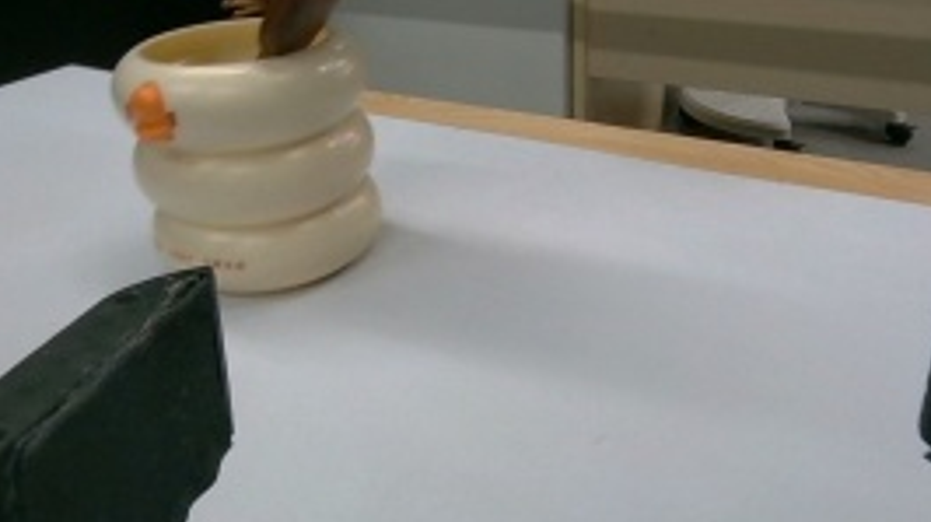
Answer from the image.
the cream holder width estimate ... 0.097 m
